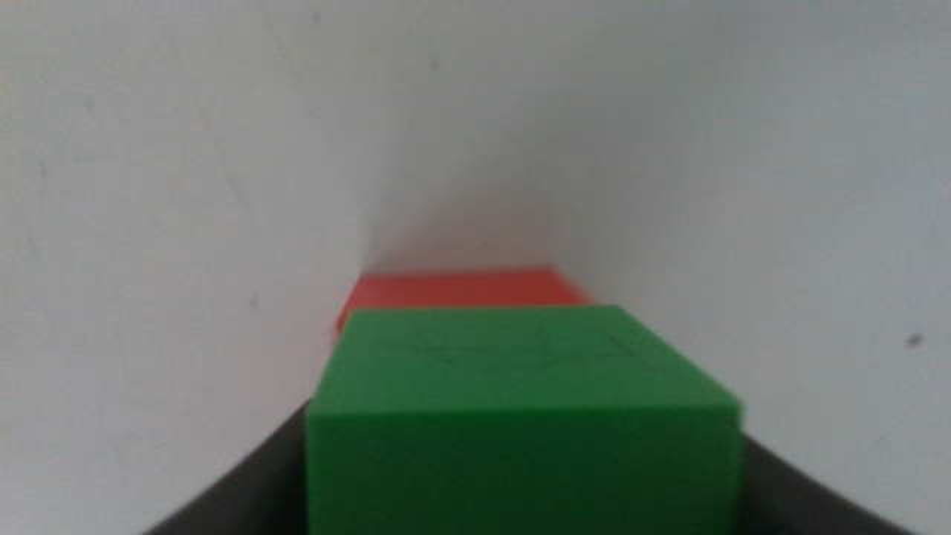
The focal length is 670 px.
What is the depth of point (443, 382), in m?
0.097
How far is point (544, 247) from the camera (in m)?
0.173
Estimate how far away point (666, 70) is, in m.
0.170
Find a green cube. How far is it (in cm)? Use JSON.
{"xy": [519, 409], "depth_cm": 8.5}
